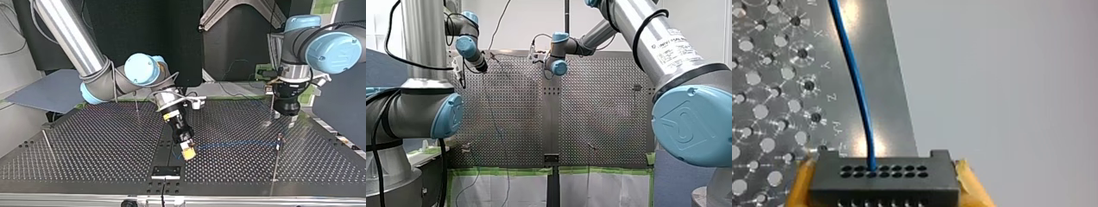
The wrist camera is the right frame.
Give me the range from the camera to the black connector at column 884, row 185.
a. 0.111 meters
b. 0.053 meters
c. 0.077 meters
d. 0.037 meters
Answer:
a.
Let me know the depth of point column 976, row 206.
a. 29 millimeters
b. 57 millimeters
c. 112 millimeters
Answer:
c.
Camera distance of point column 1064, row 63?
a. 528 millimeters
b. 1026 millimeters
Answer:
b.
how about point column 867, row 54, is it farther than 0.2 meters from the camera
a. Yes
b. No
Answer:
a.
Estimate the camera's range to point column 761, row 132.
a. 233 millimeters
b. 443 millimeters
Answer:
a.
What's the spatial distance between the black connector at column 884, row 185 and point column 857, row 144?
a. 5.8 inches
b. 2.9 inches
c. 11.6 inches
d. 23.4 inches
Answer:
a.
